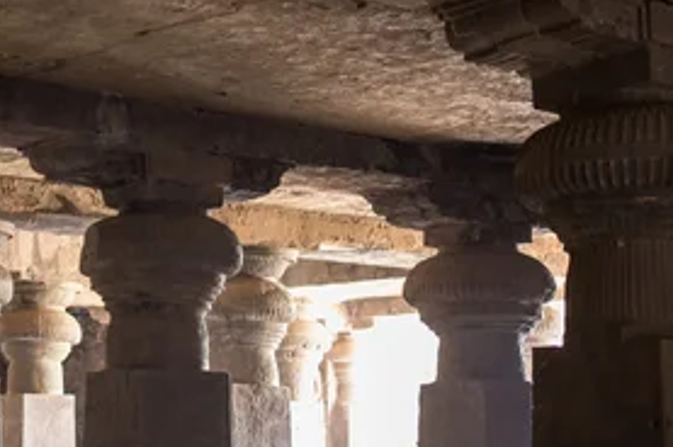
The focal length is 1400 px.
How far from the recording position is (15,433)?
36.8ft

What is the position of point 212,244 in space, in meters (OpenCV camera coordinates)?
(-0.61, 0.10, 6.83)

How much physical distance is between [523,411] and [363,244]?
9.32 ft

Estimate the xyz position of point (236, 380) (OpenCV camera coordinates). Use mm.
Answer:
(-765, 1207, 10699)

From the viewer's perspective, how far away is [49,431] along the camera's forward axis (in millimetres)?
11370

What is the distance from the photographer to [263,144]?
7.05 meters

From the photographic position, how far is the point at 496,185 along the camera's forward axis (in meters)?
8.12

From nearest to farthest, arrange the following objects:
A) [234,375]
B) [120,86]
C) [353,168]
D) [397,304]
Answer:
[120,86], [353,168], [234,375], [397,304]

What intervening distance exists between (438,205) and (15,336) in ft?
17.8

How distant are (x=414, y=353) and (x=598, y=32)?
710 inches

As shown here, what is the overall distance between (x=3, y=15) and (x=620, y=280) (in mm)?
2438

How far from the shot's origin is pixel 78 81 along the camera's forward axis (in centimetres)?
618

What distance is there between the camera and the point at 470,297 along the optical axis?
319 inches

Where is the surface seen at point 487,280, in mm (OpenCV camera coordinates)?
(857, 329, 8102)

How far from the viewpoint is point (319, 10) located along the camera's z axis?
525 centimetres

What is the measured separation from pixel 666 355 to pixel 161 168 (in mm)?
2867

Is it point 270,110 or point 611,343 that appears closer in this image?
point 611,343

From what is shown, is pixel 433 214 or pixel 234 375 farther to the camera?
pixel 234 375

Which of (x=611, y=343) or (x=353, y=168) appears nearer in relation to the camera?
(x=611, y=343)

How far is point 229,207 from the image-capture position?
10.1m

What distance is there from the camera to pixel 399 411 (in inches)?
865

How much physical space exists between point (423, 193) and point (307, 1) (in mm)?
3043

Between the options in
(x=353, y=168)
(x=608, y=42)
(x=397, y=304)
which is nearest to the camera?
(x=608, y=42)
